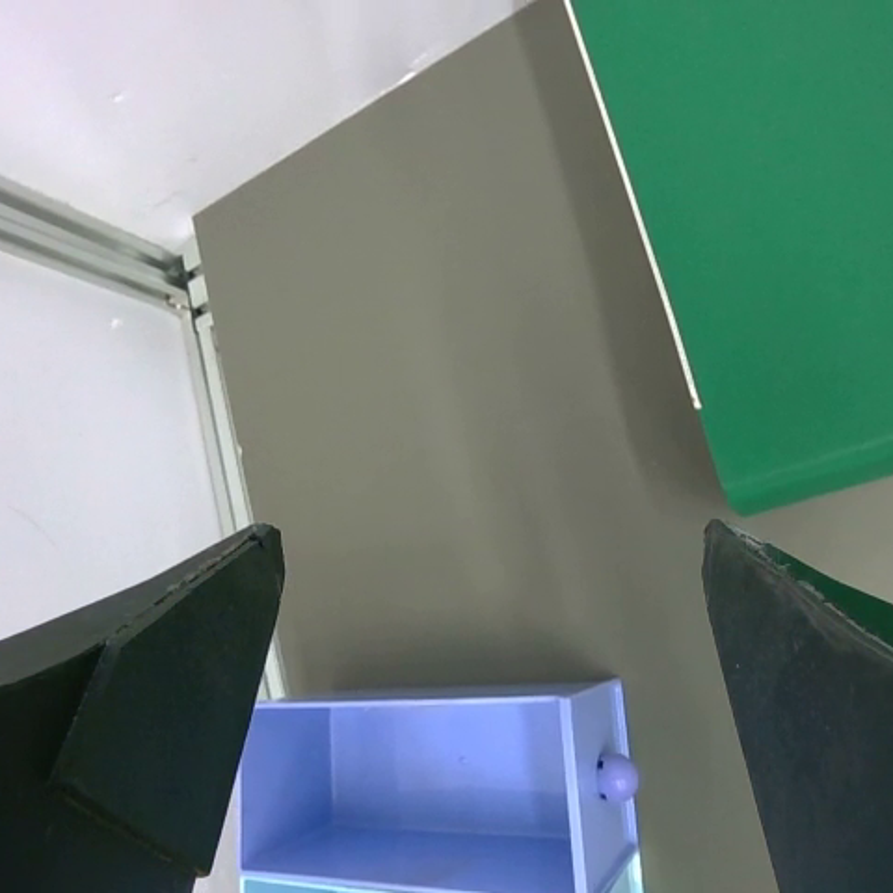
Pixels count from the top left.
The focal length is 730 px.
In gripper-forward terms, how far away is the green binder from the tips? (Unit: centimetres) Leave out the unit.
15.4
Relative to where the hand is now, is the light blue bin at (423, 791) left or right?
left
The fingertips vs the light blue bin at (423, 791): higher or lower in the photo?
higher
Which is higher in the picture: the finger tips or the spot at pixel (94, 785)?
the finger tips
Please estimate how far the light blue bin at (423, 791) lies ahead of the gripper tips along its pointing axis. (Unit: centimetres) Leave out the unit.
2.1
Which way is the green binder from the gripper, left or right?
right
